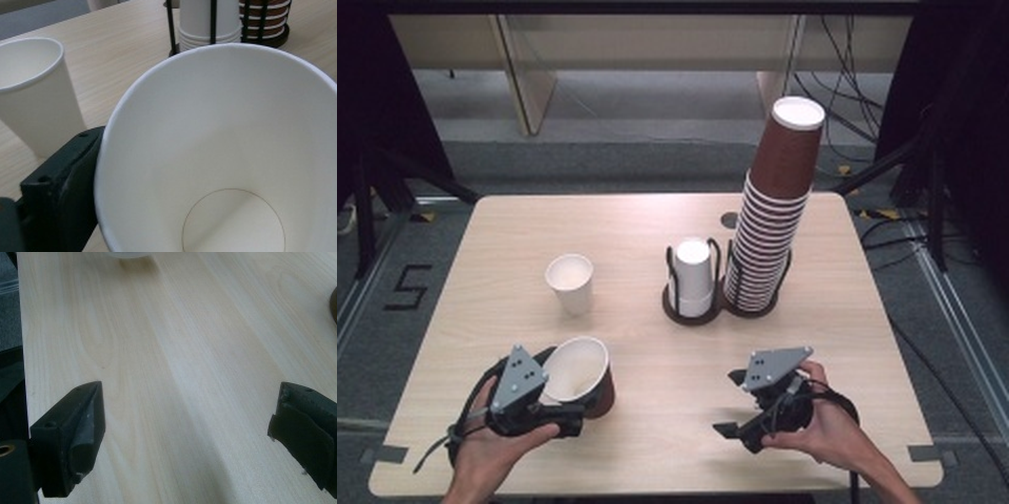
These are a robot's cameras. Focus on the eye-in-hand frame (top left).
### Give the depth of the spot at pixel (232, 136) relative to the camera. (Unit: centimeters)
Maybe 12.2 centimeters.

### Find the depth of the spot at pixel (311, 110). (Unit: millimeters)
Depth: 82 millimeters.

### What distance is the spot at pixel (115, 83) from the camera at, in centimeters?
Roughly 34.2 centimeters.

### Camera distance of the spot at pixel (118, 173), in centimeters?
It's about 8.5 centimeters away.

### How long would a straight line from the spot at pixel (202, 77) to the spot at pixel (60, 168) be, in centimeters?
roughly 5.7 centimeters

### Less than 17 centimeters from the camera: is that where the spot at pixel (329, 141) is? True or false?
true

